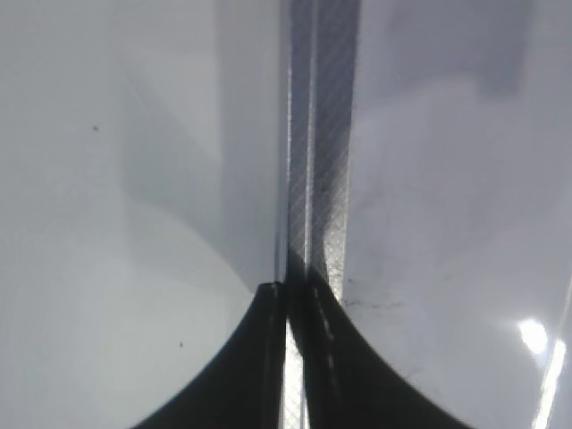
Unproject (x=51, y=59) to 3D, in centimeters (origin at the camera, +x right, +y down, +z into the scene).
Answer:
(-5.4, -3.2, 10.1)

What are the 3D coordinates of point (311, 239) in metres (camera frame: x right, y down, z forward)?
(0.007, 0.011, 0.117)

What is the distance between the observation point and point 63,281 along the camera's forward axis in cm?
12.0

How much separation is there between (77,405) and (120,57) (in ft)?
0.336

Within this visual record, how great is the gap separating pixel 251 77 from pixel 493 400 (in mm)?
125

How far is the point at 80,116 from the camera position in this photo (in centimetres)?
10.6

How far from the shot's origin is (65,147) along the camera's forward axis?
10.8cm

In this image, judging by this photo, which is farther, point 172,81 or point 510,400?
point 510,400

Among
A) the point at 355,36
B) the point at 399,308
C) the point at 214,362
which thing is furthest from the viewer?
the point at 399,308

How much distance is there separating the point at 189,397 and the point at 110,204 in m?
0.062

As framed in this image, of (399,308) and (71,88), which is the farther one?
(399,308)

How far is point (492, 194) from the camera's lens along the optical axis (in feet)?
0.386

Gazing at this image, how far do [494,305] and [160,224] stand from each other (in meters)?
0.098

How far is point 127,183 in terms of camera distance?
11.3 cm

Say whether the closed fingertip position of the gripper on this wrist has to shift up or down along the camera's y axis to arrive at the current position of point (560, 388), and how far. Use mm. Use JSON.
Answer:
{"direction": "down", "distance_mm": 29}

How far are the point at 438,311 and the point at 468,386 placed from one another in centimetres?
3.1

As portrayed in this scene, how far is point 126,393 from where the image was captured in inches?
5.27

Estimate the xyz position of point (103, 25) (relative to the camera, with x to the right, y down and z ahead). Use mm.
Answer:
(-41, -39, 100)

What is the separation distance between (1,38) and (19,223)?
0.045 metres

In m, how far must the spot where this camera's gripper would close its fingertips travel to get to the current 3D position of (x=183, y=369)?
0.040

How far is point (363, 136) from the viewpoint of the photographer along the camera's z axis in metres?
0.110

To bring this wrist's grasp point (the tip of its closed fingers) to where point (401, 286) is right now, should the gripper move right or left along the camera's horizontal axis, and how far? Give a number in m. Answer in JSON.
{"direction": "right", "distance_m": 0.030}

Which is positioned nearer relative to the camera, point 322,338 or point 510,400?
point 322,338

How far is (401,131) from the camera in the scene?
0.110m

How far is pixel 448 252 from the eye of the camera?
0.122m

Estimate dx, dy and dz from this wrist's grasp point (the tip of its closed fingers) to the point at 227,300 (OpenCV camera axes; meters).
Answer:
(-0.019, -0.003, 0.006)

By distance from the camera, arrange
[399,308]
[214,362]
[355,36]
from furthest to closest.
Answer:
[399,308]
[355,36]
[214,362]
